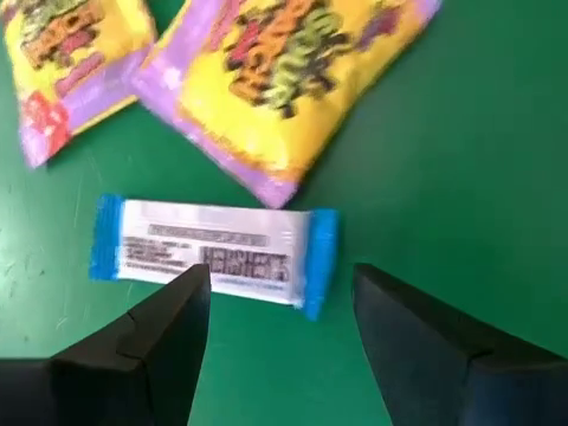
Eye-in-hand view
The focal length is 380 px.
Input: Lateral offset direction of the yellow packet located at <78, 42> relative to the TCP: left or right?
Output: left
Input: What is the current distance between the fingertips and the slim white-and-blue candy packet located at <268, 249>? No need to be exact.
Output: 2 cm
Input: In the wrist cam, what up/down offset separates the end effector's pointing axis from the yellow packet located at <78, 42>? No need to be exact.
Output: up: 7 cm
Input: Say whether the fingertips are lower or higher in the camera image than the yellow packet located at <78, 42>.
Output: lower
